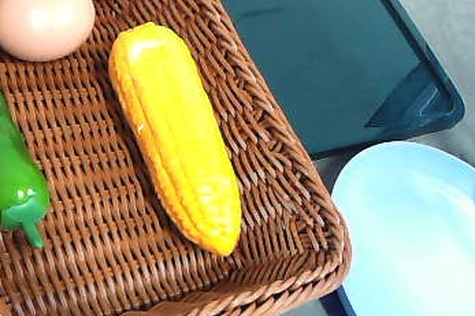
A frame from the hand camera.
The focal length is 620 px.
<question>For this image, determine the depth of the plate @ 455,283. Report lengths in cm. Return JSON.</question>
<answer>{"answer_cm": 43.8}</answer>
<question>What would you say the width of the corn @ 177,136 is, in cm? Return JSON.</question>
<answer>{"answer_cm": 4.2}</answer>
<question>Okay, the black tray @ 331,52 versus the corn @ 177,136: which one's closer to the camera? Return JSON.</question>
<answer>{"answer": "corn"}</answer>
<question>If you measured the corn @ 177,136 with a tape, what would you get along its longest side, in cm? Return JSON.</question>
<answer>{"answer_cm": 13.3}</answer>
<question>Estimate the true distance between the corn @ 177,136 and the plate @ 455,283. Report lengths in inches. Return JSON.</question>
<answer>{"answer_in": 9.3}</answer>
